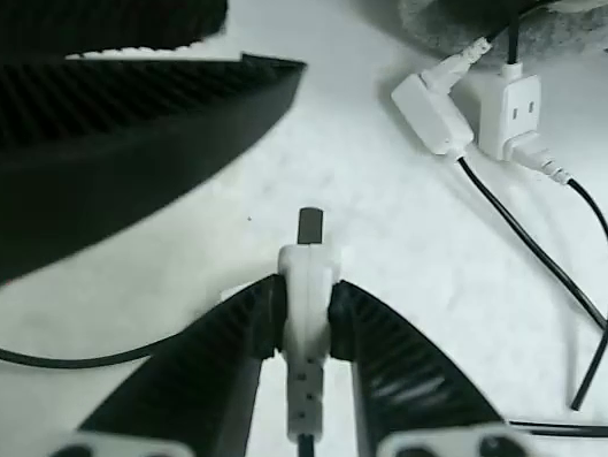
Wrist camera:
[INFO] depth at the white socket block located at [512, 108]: 12 inches.
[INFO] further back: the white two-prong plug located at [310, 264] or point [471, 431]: The white two-prong plug located at [310, 264].
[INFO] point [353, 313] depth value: 5 inches.
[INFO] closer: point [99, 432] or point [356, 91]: Point [99, 432].
